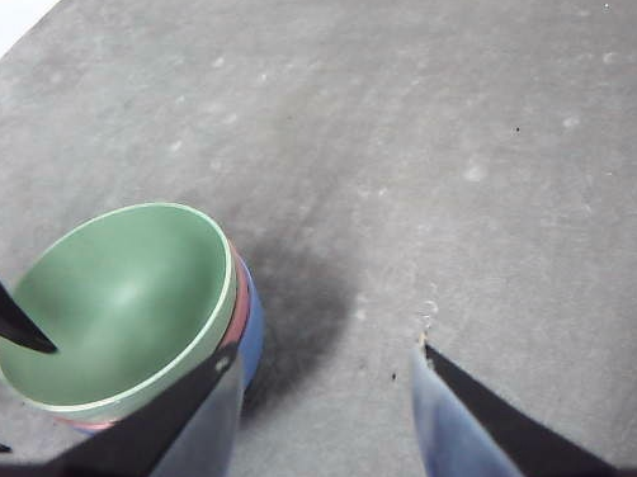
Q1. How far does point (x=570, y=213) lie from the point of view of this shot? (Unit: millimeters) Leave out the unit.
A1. 410

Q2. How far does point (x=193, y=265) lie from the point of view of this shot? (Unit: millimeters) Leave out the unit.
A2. 411

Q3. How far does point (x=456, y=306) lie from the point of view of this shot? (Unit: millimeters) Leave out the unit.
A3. 394

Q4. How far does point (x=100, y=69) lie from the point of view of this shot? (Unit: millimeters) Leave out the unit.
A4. 763

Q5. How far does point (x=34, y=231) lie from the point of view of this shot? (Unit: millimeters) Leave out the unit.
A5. 592

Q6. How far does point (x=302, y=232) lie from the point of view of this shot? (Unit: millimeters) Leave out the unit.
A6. 479

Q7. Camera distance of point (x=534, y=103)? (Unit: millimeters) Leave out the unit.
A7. 486

